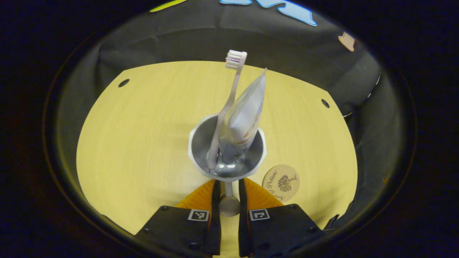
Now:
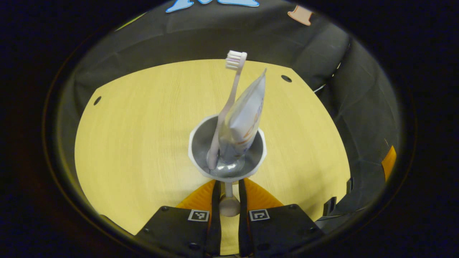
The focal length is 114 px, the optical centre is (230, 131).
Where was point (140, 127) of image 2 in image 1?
[184, 132]
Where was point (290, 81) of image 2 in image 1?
[328, 106]
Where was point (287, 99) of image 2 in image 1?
[326, 125]
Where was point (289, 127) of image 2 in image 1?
[326, 154]
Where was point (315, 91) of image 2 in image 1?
[342, 116]
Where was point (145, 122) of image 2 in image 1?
[190, 127]
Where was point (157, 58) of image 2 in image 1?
[203, 52]
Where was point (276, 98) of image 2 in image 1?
[319, 123]
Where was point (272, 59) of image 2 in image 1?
[314, 80]
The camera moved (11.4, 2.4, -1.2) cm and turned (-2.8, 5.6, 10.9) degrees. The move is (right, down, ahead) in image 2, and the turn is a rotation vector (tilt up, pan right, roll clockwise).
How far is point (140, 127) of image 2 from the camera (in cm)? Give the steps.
Same point in image 1: (184, 132)
Lens distortion: too large to triangulate
Depth by eye ≈ 23.4 cm
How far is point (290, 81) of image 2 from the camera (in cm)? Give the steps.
Same point in image 1: (328, 106)
Lens distortion: too large to triangulate
Depth by eye ≈ 44.2 cm
